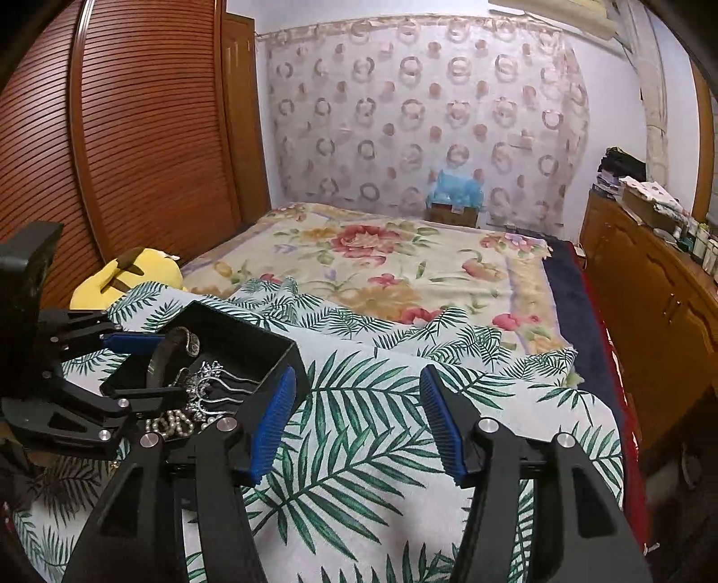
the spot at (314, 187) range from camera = 206 centimetres
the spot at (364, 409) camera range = 20 centimetres
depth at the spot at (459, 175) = 166 centimetres
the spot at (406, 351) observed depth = 55 centimetres
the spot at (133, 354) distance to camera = 17 centimetres
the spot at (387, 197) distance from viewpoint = 192 centimetres
